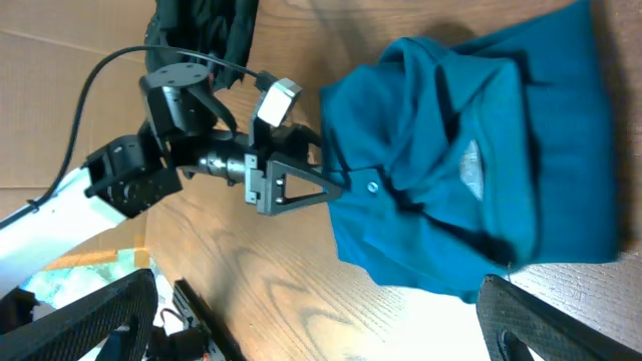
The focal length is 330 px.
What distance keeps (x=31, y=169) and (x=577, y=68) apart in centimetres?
113.4

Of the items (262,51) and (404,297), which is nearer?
(404,297)

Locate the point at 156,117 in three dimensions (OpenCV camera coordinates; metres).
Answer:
(-0.163, -0.062, 0.329)

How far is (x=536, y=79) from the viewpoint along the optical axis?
248 mm

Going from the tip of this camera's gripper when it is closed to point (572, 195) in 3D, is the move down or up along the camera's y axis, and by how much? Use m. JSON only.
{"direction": "up", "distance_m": 0.023}

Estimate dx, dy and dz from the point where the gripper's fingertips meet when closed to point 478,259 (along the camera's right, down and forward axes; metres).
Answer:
(0.129, 0.029, 0.164)

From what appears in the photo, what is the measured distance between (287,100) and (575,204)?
25.6 cm

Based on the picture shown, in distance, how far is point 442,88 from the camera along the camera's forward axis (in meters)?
0.276

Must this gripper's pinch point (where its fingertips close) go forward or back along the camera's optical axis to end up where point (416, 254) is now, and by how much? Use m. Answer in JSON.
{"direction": "forward", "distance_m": 0.200}

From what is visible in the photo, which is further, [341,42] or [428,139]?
[341,42]

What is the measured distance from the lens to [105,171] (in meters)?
0.336

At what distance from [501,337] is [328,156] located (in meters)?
0.275

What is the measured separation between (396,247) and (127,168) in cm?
27.7

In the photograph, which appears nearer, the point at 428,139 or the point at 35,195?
the point at 428,139

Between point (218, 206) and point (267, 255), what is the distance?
0.199 m

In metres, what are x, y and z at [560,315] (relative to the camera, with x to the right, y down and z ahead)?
(0.052, 0.029, 0.069)

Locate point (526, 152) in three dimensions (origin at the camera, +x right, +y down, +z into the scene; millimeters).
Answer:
(157, -20, 244)

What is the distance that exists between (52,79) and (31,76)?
0.133 ft

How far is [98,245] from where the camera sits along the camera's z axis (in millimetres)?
1005

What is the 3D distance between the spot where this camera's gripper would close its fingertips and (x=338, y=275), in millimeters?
339

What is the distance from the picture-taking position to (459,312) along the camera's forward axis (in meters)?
0.303

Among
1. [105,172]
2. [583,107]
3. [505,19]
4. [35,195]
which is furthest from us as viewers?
[35,195]

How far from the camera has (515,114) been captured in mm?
246

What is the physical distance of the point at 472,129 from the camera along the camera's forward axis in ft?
0.874

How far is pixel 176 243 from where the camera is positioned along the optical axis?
86.0cm

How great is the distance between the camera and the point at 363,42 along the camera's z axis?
0.401 meters

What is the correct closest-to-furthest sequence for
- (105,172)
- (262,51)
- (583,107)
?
(583,107) → (105,172) → (262,51)
